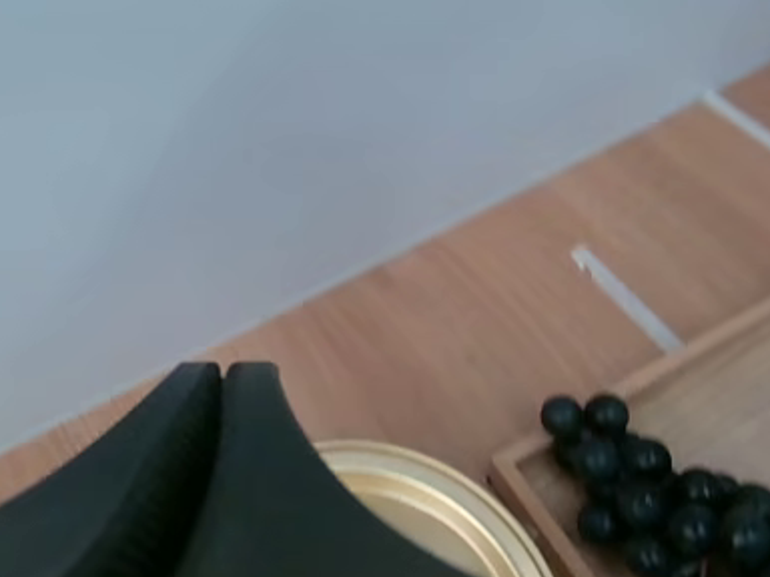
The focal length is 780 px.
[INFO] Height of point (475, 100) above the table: 9.9 cm
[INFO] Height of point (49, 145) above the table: 18.9 cm
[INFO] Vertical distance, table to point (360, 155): 9.9 cm
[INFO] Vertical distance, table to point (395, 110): 11.9 cm
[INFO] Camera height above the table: 40.1 cm
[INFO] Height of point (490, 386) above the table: 0.0 cm
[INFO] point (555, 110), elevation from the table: 5.8 cm
